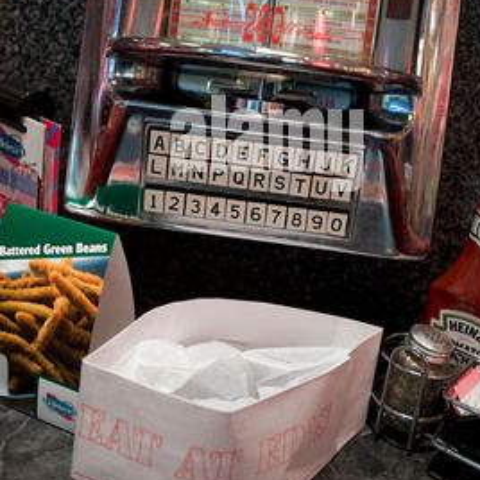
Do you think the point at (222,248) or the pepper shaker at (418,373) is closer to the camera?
The pepper shaker at (418,373).
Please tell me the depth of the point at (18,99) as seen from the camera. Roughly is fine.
91 centimetres.
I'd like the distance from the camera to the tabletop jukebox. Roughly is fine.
85 centimetres.
